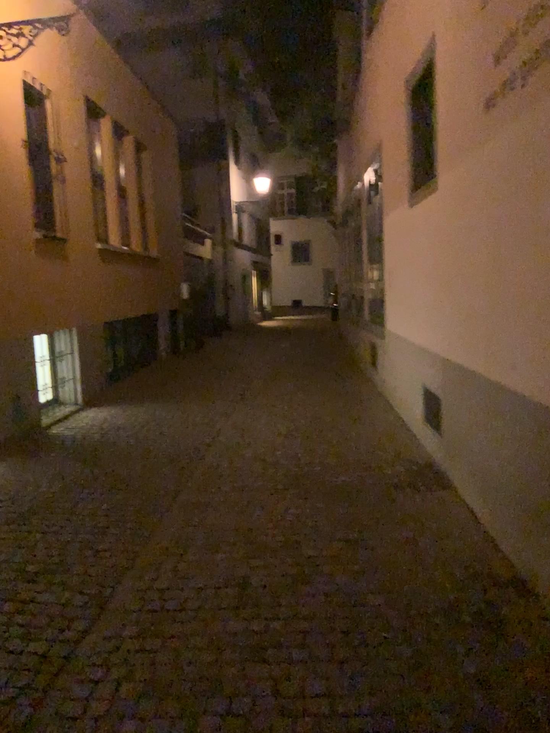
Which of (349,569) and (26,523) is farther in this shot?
(26,523)

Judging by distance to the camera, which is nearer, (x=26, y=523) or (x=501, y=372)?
(x=501, y=372)

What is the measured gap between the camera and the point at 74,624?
284 cm

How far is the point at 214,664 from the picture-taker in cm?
248

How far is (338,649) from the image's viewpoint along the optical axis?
8.23 feet

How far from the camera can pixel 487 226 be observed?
345cm

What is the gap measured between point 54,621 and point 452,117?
12.4ft

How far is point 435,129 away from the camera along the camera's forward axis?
14.5 ft

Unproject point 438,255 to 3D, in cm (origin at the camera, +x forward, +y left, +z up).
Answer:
(462, -125, 79)

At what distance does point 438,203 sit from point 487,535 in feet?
7.79

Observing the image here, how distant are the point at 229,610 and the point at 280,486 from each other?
1.76 m

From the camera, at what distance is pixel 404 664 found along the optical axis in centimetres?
238

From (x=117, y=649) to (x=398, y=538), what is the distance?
1674 mm

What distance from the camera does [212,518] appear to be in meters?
4.05

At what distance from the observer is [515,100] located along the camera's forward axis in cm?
290

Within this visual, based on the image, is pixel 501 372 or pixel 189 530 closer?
pixel 501 372

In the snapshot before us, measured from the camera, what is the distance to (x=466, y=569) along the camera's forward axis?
309cm

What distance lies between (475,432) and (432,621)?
5.05ft

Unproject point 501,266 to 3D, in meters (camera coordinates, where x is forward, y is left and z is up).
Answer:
(3.20, -1.20, 0.49)

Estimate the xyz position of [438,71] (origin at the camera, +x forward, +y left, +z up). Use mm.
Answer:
(4344, -1179, 2056)

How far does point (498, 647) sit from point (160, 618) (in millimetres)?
1496
